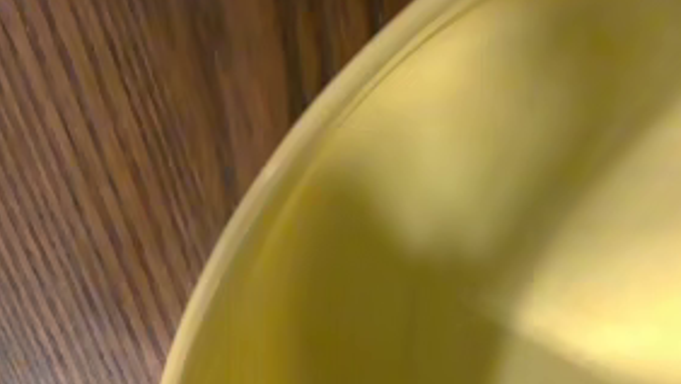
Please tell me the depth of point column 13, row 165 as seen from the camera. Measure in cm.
9.9 cm.
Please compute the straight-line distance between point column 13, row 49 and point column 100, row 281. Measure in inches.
1.3 in.
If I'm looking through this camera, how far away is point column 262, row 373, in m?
0.103 m.
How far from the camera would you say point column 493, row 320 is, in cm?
11.1 cm.
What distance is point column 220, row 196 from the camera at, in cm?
10.4 cm.
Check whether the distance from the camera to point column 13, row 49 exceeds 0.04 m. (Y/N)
Y.
